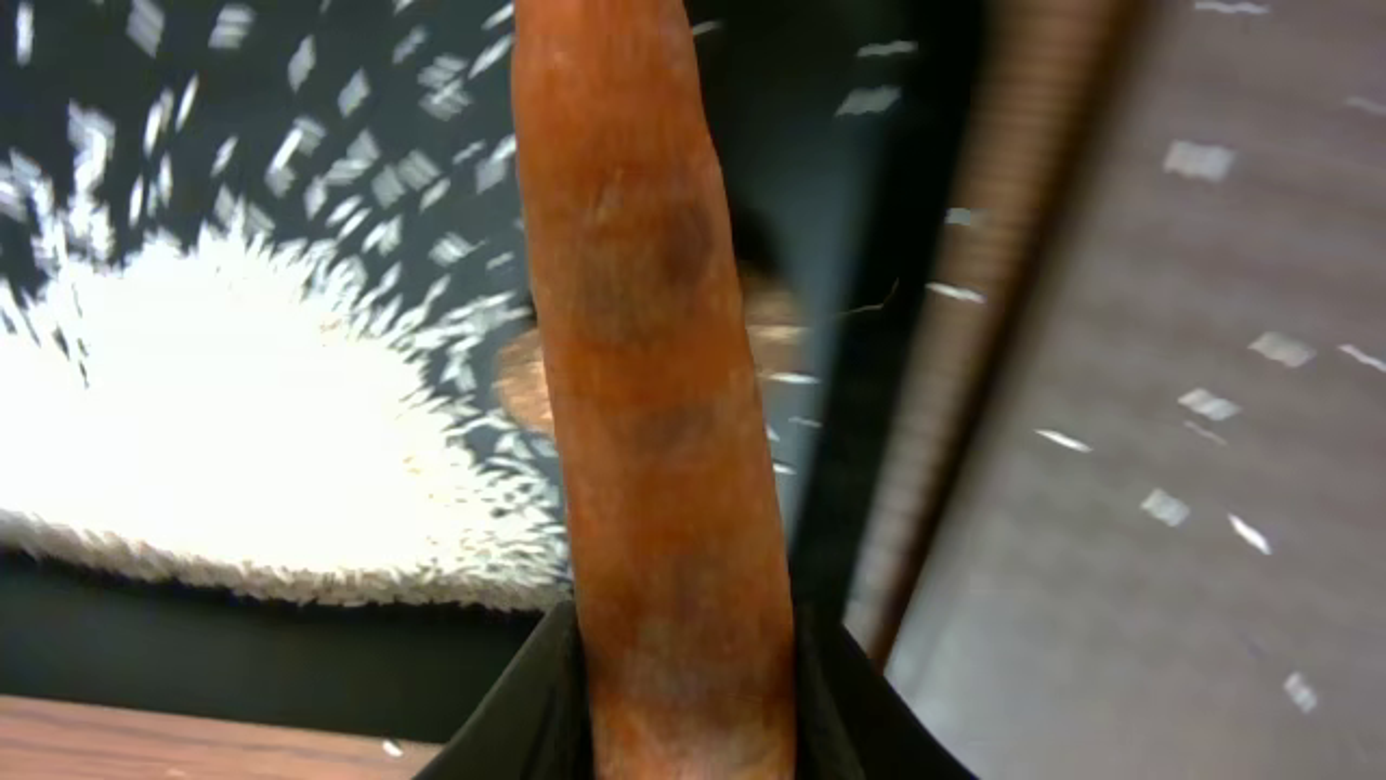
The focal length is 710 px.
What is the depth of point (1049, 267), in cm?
16.0
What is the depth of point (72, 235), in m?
0.158
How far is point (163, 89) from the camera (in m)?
0.147
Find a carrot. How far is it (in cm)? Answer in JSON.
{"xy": [685, 618], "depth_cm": 8.0}
